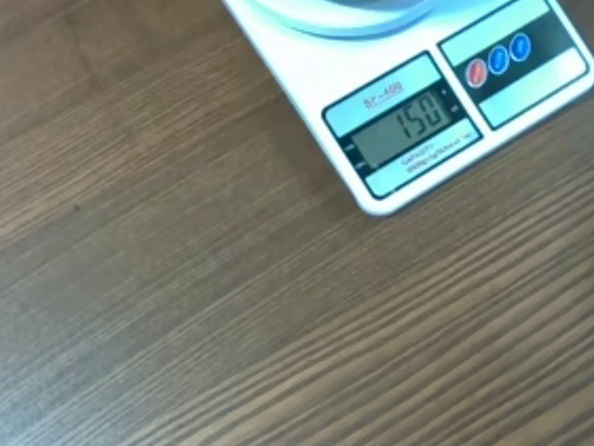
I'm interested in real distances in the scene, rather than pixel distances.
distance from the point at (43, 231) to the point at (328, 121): 6.1 inches
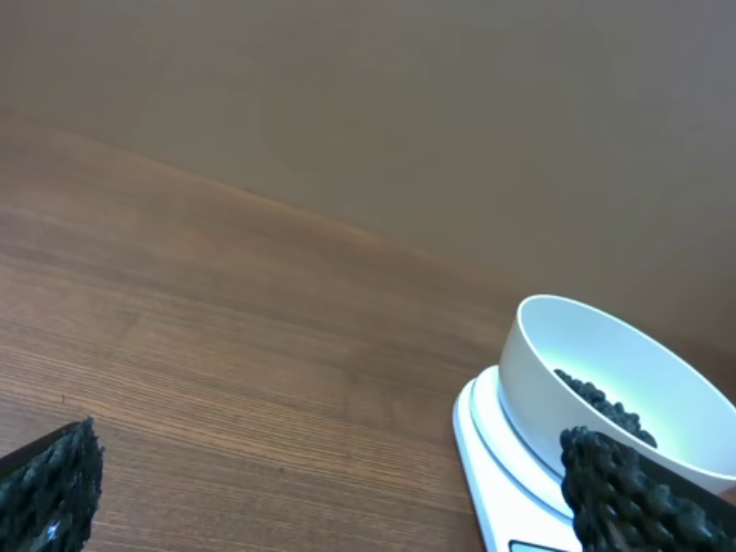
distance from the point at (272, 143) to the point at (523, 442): 16.3 inches
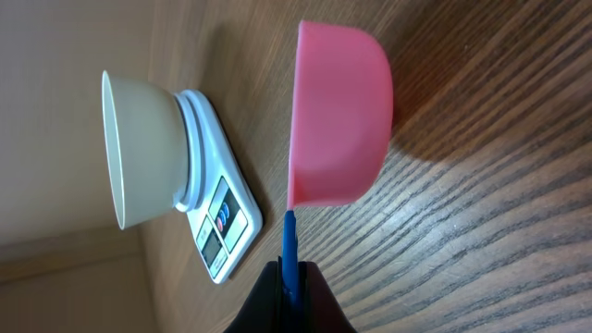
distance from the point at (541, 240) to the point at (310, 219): 5.3 inches
